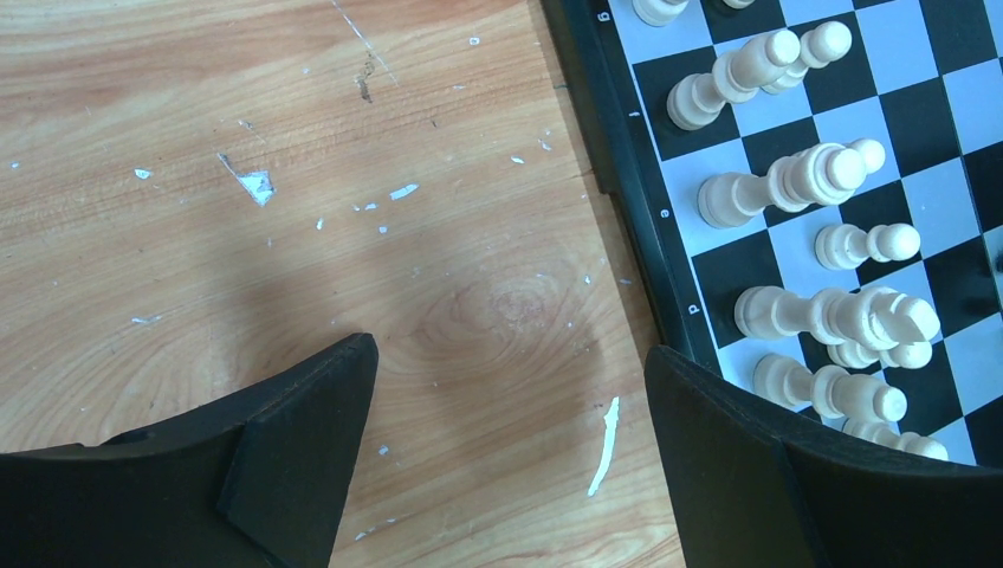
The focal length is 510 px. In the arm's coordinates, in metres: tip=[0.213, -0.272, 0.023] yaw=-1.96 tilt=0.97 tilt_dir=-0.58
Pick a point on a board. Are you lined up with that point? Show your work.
Board: pixel (910, 94)
Where the gripper would land if lowered vertically: (496, 350)
Error right in the picture: about 0.152 m
Error up in the picture: about 0.097 m
Picture right, in the arm's axes = (cos(yaw), sin(yaw)) = (cos(-1.96), sin(-1.96)) = (-0.379, -0.925)
Picture up, in the arm's axes = (-sin(yaw), cos(yaw)) = (0.925, -0.379)
Move = error right * picture right + error up * picture up = 0.152 * (-0.379, -0.925) + 0.097 * (0.925, -0.379) = (0.032, -0.177) m
Goal = tip + move = (0.213, -0.272) + (0.032, -0.177) = (0.245, -0.449) m
Distance to move = sqrt(0.032^2 + (-0.177)^2) = 0.180 m
Lined up (within 0.02 m)? 0.180 >= 0.02, so no
